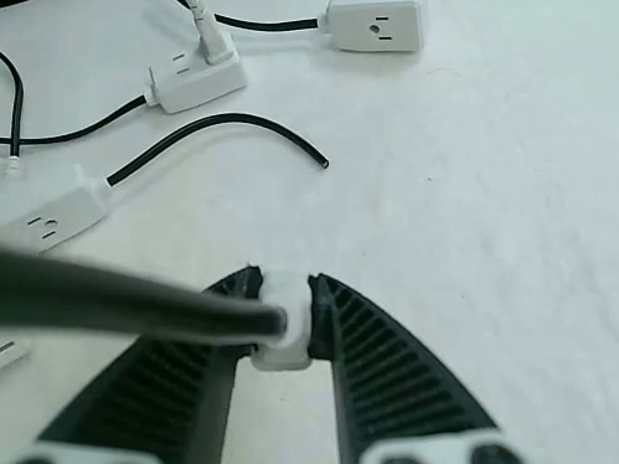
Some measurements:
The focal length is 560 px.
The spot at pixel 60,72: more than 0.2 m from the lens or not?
yes
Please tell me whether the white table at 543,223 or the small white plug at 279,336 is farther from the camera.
the white table
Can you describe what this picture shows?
A gripper with dark fingers holds a small white piece with a blurry dark cable in front of it, above a white surface with white outlet blocks and black cords.
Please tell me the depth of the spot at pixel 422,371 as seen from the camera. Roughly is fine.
roughly 0.10 m
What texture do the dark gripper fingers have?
Ridged, with rows of ribs
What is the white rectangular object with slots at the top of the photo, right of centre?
It is an electrical outlet block on a black cord.
